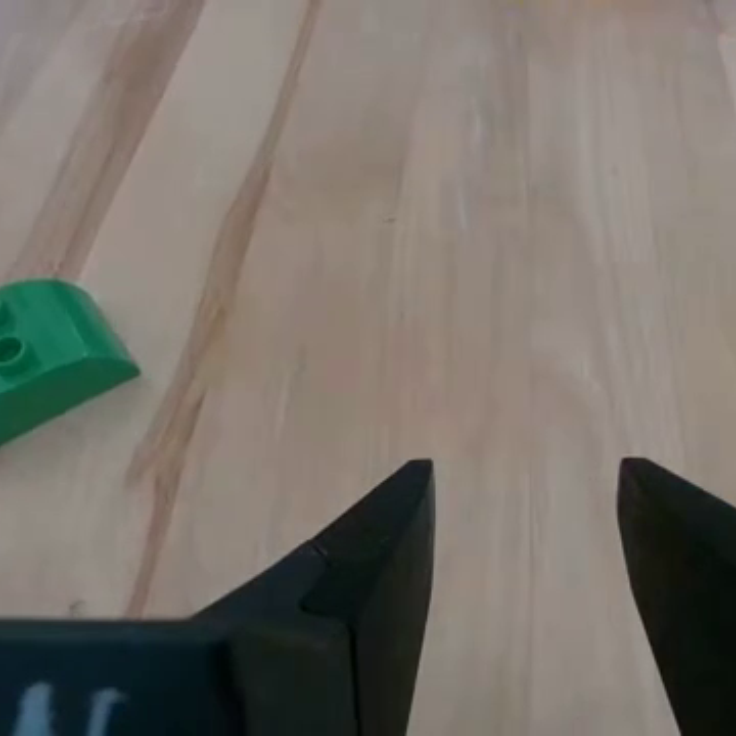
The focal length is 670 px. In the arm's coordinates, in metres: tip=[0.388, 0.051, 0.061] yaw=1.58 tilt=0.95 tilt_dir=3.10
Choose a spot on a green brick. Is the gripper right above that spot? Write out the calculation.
Green brick: pixel (3, 364)
Going straight down, the gripper lands at: (486, 587)
Error right in the picture ≈ -0.113 m
Error up in the picture ≈ 0.038 m
Picture right, in the arm's axes = (cos(yaw), sin(yaw)) = (cos(1.58), sin(1.58)) = (-0.009, 1.000)
Picture up, in the arm's axes = (-sin(yaw), cos(yaw)) = (-1.000, -0.009)
Move = error right · picture right + error up · picture up = -0.113 · (-0.009, 1.000) + 0.038 · (-1.000, -0.009) = (-0.037, -0.113) m
Goal = tip + move = (0.388, 0.051) + (-0.037, -0.113) = (0.351, -0.062) m
Distance to move = √((-0.037)² + (-0.113)²) = 0.119 m
Lined up (within 0.02 m)? 0.119 ≥ 0.02, so no
